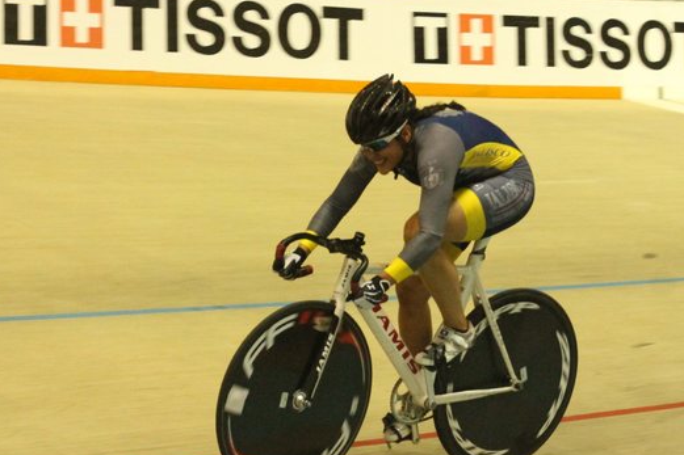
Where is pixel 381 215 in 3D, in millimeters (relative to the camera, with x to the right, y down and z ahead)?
(241, -73, 7097)

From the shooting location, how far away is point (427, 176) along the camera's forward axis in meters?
3.08

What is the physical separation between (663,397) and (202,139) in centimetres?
457

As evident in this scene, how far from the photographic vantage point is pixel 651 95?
11.7 metres

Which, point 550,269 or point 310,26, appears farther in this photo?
point 310,26

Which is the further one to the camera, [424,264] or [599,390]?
[599,390]

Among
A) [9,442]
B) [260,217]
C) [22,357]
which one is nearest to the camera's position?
[9,442]

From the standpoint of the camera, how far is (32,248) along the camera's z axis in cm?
584

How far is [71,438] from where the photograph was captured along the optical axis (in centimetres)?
367

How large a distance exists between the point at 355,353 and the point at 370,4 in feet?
24.0

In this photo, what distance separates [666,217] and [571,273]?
5.64 ft

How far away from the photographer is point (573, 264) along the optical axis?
6.49 metres

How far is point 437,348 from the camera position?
334 cm

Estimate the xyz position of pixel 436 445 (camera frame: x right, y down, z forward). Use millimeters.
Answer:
(307, 709, 3791)

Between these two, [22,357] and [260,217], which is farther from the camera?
[260,217]

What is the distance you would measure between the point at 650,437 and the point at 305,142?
493 cm

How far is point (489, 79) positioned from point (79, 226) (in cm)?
560

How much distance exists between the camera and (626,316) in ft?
18.3

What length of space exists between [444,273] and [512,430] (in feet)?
2.17

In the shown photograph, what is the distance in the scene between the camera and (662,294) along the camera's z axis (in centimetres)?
605

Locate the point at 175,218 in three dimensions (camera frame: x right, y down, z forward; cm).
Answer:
(-96, -5, 659)

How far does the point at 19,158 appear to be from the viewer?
7.19 m

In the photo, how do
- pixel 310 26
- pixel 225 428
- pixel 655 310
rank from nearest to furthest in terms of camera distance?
pixel 225 428 < pixel 655 310 < pixel 310 26
